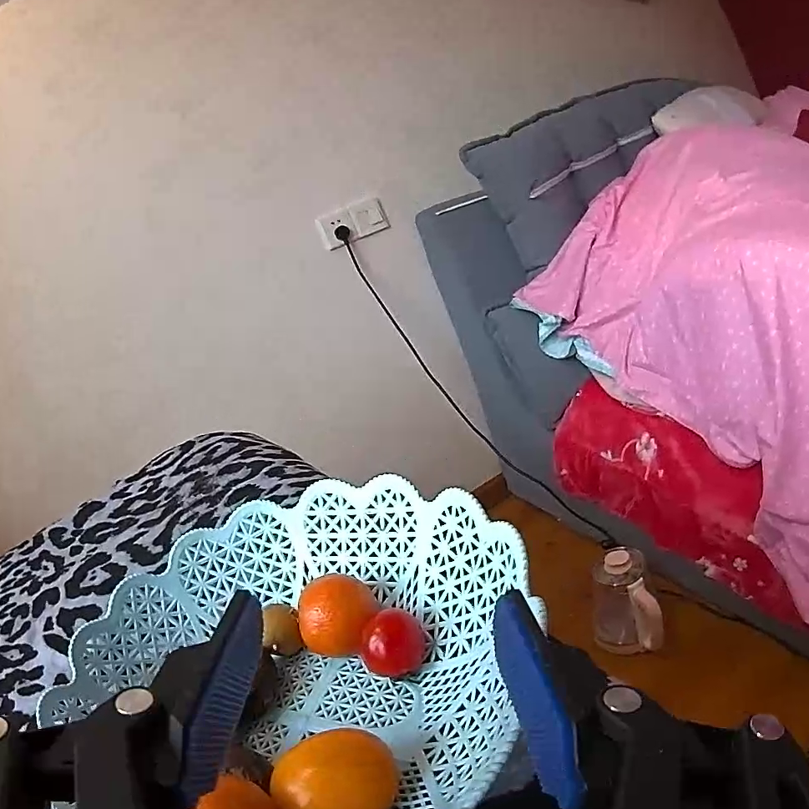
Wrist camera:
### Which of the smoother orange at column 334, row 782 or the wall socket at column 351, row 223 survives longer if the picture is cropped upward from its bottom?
the wall socket

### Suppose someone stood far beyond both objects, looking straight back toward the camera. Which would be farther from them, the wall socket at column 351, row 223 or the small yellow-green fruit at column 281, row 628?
the small yellow-green fruit

